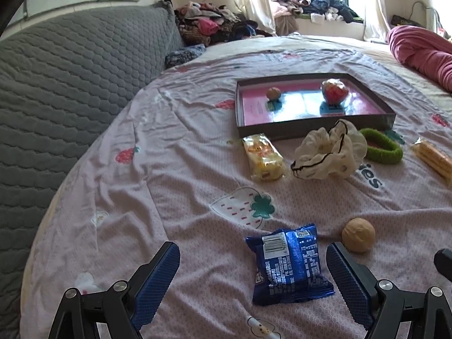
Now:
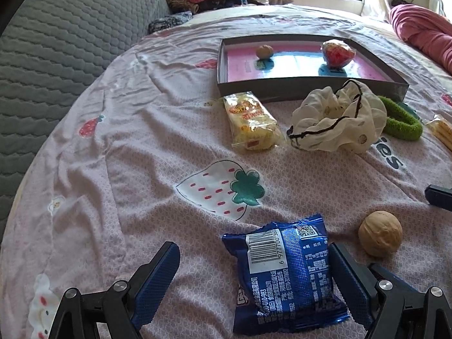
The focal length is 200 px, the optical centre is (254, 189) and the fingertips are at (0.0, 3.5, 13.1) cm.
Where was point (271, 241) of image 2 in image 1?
[278, 238]
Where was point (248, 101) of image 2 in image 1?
[261, 142]
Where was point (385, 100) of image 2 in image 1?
[371, 132]
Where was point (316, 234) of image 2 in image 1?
[308, 234]
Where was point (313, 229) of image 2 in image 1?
[307, 231]
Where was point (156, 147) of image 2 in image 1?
[191, 176]
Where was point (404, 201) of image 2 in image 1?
[379, 211]
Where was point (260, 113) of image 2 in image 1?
[270, 151]
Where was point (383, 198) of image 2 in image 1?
[363, 210]
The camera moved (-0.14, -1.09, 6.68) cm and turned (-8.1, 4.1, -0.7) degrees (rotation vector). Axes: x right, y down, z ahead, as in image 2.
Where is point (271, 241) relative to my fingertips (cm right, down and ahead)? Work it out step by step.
Match in image 1: (278, 238)
Lens distortion: small
Corrected for the turn = (278, 238) rotated by (8.1, -4.1, 0.7) degrees = (263, 209)
Shift in y = 209 − 241 = -32 px
Pixels from centre = 209 − 189 = 20 px
Depth = (focal length × move down − pixels from centre × move ahead) / shift = (200 × (-1.09) − 20 × 6.68) / (-32) = (-218 − 133.6) / (-32) = -351.6 / (-32) = 11.0 cm
Right of the camera = (x − centre x) × depth / focal length = (271 − 254) × 11.0 / 200 = 0.9 cm
Down from the camera = (y − centre y) × depth / focal length = (241 − 189) × 11.0 / 200 = 2.9 cm
Offset = (right, down, depth) − fingertips = (0.9, 2.9, 11.0) − (0.0, 3.5, 13.1) = (0.9, -0.6, -2.1) cm
Would closing now pinch that exact spot? maybe
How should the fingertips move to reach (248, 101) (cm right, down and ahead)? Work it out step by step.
Match in image 1: (261, 142)
Lens distortion: too large to triangulate
Depth ≈ 20.2 cm
Right of the camera ≈ -0.7 cm
Down from the camera ≈ -9.5 cm
Offset = (right, down, depth) − fingertips = (-0.7, -9.5, 20.2) − (0.0, 3.5, 13.1) = (-0.7, -13.0, 7.1) cm
Would closing now pinch that exact spot? no
